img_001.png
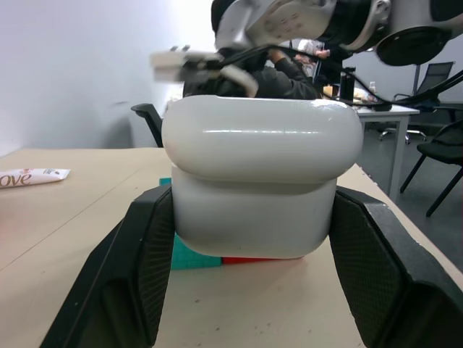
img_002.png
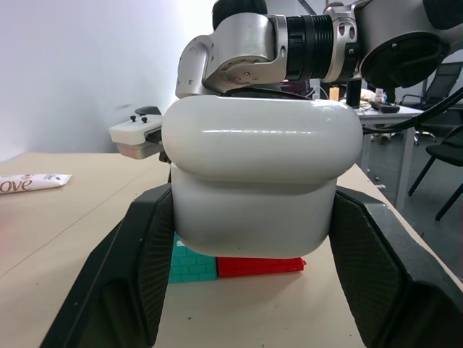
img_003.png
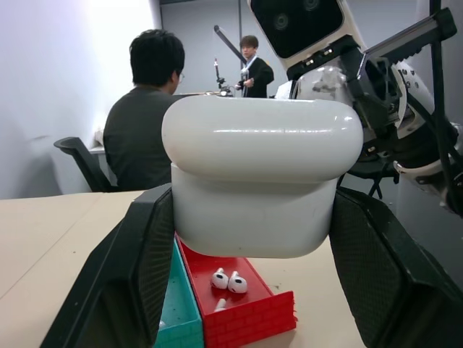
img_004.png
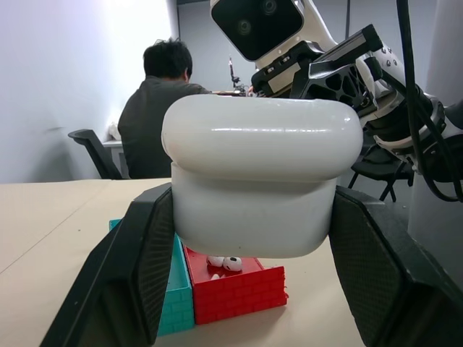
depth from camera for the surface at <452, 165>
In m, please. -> 0.239m
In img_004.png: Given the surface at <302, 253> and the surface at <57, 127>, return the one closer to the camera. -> the surface at <302, 253>
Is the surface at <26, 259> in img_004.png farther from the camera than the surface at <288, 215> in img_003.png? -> yes
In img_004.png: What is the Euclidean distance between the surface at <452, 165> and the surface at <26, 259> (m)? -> 0.465m
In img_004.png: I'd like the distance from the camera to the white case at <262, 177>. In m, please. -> 0.080m
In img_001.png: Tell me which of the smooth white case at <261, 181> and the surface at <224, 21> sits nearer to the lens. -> the smooth white case at <261, 181>
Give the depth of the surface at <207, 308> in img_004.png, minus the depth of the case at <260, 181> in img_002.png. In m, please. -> 0.143m
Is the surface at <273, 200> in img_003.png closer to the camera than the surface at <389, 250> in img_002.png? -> no
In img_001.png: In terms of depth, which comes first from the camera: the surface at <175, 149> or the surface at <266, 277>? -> the surface at <175, 149>
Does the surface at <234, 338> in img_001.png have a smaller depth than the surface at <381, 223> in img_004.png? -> no
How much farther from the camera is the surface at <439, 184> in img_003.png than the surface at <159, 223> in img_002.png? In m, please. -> 0.165m
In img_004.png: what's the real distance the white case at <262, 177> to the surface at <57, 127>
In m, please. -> 1.181m
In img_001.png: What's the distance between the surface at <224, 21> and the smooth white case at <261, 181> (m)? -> 0.281m
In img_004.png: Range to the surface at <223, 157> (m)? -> 0.076m
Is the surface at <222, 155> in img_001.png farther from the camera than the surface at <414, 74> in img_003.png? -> no
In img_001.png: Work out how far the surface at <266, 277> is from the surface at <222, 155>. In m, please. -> 0.203m
